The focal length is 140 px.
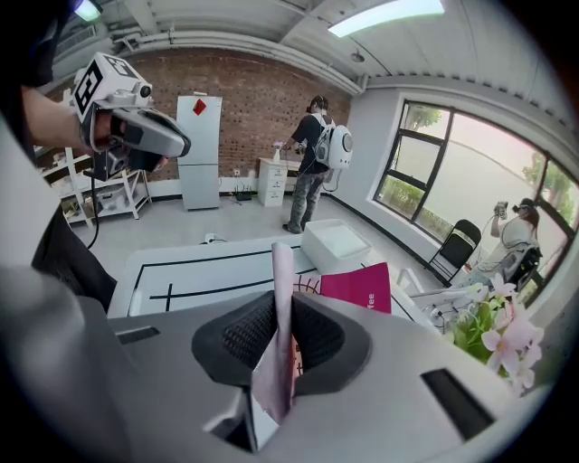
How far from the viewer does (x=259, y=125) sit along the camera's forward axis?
2010 millimetres

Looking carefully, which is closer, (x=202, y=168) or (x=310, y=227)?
(x=310, y=227)

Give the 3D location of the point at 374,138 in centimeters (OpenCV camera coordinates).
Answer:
(174.3, -171.0, 216.7)

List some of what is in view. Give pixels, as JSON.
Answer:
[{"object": "carton", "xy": [282, 270]}]

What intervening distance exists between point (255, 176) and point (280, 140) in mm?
824

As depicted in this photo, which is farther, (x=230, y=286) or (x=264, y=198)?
(x=264, y=198)

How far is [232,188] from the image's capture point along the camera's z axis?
2.397 meters

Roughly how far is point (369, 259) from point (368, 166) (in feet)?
6.256

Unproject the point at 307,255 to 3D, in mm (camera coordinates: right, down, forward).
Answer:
(51, 73, 321)

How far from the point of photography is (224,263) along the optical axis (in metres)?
0.265

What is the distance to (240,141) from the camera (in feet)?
6.700

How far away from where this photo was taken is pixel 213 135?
54.11 inches

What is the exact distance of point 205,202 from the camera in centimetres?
180.0

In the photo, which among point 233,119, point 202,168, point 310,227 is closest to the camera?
point 310,227

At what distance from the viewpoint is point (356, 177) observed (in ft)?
8.836

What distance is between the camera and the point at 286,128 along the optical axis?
222.8 cm

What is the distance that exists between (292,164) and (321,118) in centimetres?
119.4

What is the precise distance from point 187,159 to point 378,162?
10.290ft
